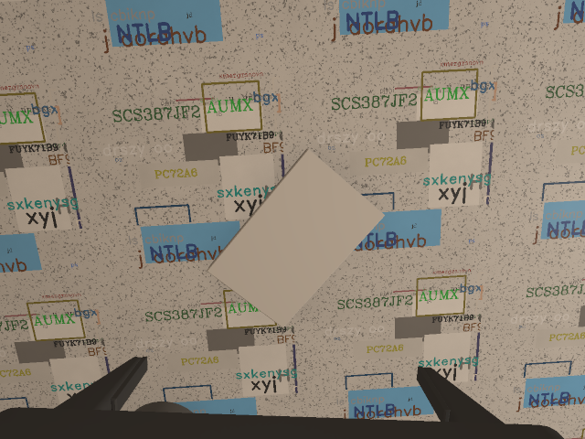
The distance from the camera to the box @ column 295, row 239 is thirty-two centimetres.
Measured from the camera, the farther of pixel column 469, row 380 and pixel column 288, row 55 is pixel column 469, row 380.
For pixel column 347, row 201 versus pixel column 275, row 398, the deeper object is pixel column 275, row 398.
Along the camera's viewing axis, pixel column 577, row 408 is thirty-nine centimetres out.
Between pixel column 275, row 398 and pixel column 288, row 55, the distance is thirty-six centimetres.
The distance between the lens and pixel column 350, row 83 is thirty-one centimetres.
